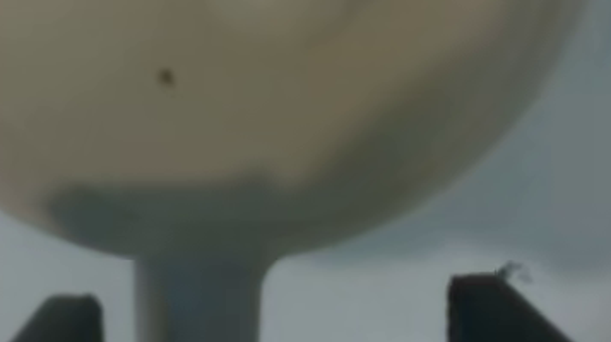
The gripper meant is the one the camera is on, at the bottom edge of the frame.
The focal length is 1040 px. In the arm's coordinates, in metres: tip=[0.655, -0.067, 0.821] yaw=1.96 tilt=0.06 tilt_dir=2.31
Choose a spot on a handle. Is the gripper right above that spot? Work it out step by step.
Handle: at (197, 305)
Spot straight below the gripper: (208, 117)
Offset right in the picture: about -0.006 m
Offset up in the picture: about 0.008 m, ignoring height (the point only appears below the landing spot because of the viewpoint)
Picture right, in the arm's axes = (cos(yaw), sin(yaw)) = (cos(1.96), sin(1.96)) = (-0.379, 0.925)
Picture up, in the arm's axes = (-sin(yaw), cos(yaw)) = (-0.925, -0.379)
Move = offset right * picture right + offset up * picture up = -0.006 * (-0.379, 0.925) + 0.008 * (-0.925, -0.379) = (-0.005, -0.009) m
New position = tip + move = (0.655, -0.067) + (-0.005, -0.009) = (0.650, -0.076) m
Distance to move = sqrt((-0.005)^2 + (-0.009)^2) = 0.010 m
Lined up (within 0.02 m)? 0.010 < 0.02, so yes
